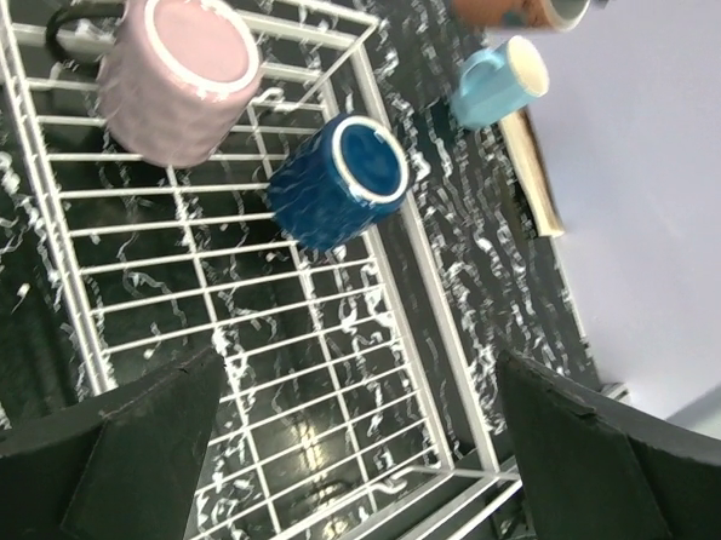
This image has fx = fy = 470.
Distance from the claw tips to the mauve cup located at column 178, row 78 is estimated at twenty-two centimetres.
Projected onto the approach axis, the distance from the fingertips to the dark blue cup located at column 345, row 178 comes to twenty centimetres.
